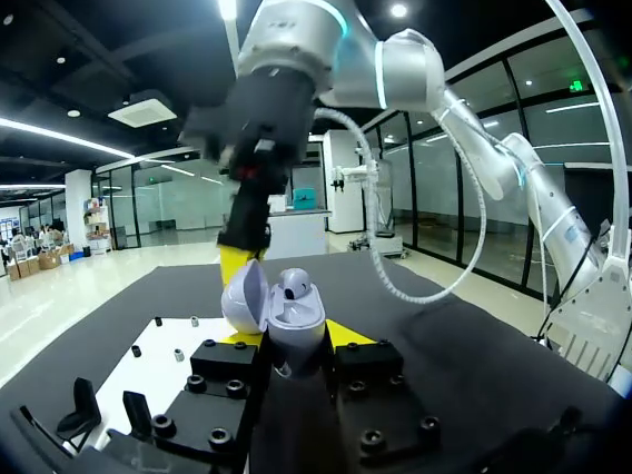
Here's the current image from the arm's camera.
Q: Is it the spot at pixel 425,393 or the spot at pixel 211,71 that's farther from the camera? Tell me briefly.
A: That's the spot at pixel 211,71.
Q: the camera and the spot at pixel 376,349 more than 20 centimetres apart? Write 1 for yes and 0 for no.
A: 0
Q: From where the camera stands, is the spot at pixel 249,39 or the spot at pixel 159,334 closer? Tell me briefly.
A: the spot at pixel 249,39
Q: If I'm looking through this camera, how far away is the spot at pixel 277,135? Tell me briefly.
A: 15.3 centimetres or so.
